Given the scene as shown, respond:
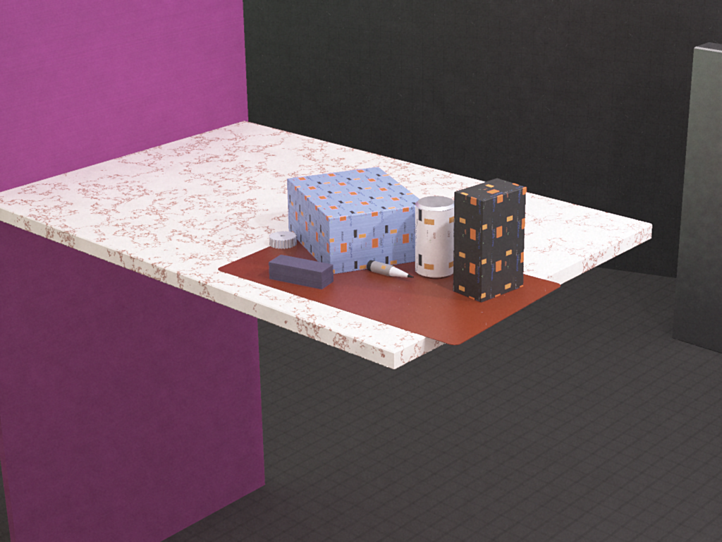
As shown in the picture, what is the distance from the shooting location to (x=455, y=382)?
401.0 centimetres

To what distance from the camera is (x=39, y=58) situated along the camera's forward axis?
2.686 m

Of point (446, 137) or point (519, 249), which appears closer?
point (519, 249)

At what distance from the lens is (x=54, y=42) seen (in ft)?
8.865

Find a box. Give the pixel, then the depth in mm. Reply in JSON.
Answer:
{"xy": [488, 239], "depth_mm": 2128}

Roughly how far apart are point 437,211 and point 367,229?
0.131m

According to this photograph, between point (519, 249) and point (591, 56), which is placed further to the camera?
point (591, 56)

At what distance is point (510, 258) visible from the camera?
2.173 meters

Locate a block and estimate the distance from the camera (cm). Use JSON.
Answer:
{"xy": [301, 272], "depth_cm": 222.4}

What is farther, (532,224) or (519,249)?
(532,224)

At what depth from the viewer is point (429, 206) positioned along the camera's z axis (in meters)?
2.209

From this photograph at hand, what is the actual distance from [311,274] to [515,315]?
230.0cm

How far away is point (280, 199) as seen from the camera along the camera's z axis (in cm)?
262.9

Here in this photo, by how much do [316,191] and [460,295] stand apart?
33.8cm

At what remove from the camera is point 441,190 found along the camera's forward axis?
266.6 cm

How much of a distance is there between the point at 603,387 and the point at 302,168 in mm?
1512

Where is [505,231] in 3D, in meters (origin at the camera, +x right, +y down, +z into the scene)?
(0.222, -0.061, 2.147)

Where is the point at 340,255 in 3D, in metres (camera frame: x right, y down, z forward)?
(-0.033, -0.025, 2.267)

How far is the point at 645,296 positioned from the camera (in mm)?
4568
